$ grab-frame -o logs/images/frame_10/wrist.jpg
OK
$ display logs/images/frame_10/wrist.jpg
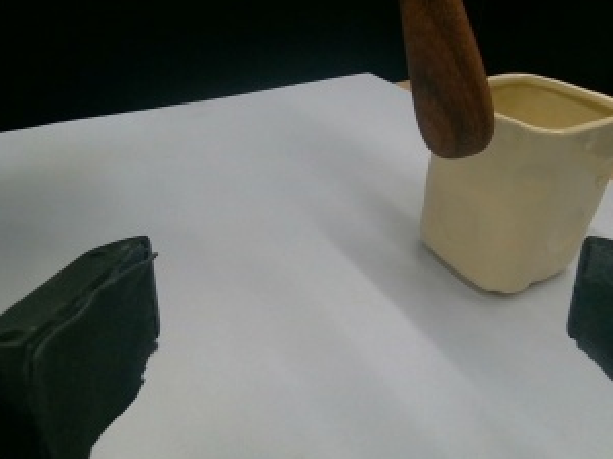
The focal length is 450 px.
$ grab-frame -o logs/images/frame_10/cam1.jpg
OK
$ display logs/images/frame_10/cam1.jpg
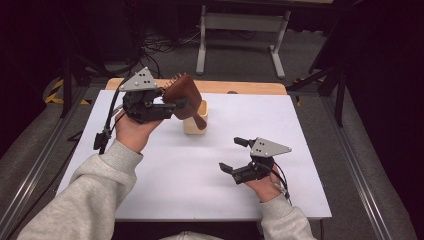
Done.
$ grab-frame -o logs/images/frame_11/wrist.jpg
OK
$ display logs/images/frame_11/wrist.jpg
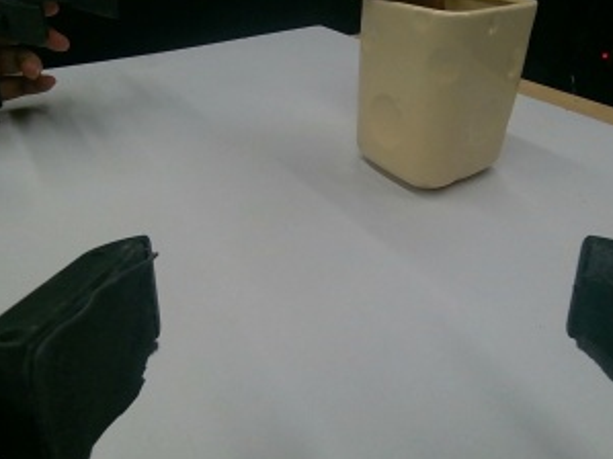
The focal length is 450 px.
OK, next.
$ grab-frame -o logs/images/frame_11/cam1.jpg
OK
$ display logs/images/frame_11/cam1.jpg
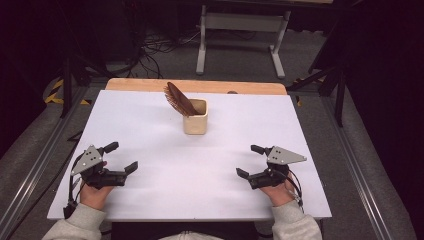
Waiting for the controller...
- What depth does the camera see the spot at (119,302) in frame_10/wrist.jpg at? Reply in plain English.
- The spot at (119,302) in frame_10/wrist.jpg sits 3.1 inches from the camera.
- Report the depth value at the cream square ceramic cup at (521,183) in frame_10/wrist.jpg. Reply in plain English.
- The distance between the lens and the cream square ceramic cup at (521,183) in frame_10/wrist.jpg is 8.6 inches.
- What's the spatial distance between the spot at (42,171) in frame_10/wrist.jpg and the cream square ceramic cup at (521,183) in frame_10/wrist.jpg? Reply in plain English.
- As the crow flies, the spot at (42,171) in frame_10/wrist.jpg to the cream square ceramic cup at (521,183) in frame_10/wrist.jpg is 15.3 inches.
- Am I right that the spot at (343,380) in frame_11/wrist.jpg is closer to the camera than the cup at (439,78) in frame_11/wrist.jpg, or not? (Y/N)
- Y
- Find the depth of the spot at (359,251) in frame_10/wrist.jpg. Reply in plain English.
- As far as I can tell, the spot at (359,251) in frame_10/wrist.jpg is 12.1 inches from the camera.
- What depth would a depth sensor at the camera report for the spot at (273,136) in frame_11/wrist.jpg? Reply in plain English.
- The camera depth at the spot at (273,136) in frame_11/wrist.jpg is 14.3 inches.
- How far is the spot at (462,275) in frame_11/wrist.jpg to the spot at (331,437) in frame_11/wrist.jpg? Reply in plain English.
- The direct distance between the spot at (462,275) in frame_11/wrist.jpg and the spot at (331,437) in frame_11/wrist.jpg works out to 4.3 inches.
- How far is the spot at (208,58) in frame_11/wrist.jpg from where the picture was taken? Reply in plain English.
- The depth of the spot at (208,58) in frame_11/wrist.jpg is 20.9 inches.
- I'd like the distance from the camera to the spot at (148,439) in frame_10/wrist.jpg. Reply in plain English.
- The camera is separated from the spot at (148,439) in frame_10/wrist.jpg by 7.9 inches.
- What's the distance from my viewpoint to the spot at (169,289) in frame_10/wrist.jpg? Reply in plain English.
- The distance between the camera and the spot at (169,289) in frame_10/wrist.jpg comes out to 10.9 inches.
